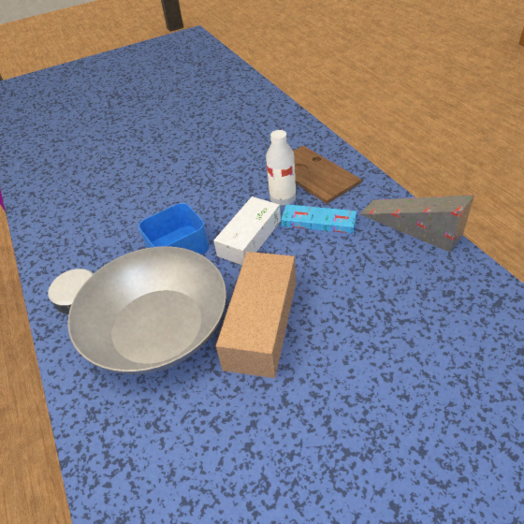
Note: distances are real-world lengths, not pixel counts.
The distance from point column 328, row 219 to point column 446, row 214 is 8.6 inches.
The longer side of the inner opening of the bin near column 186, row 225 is 4.0 inches.
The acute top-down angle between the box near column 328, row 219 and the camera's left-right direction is 14°.
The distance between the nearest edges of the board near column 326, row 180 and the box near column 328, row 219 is 1.3 inches.
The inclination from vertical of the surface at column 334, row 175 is 90°.
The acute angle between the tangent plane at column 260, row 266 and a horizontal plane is 0°.
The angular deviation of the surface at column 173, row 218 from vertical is 0°.
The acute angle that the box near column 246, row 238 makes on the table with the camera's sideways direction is 60°.
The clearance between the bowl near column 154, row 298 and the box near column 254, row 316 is 0.3 inches.
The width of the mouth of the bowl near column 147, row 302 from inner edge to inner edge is 9.8 inches.
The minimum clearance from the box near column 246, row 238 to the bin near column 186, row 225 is 1.0 inches.
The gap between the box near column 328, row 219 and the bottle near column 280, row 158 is 0.7 inches.
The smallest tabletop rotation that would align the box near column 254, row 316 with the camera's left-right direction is 78°.
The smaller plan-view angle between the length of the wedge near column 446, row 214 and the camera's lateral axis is 40°.
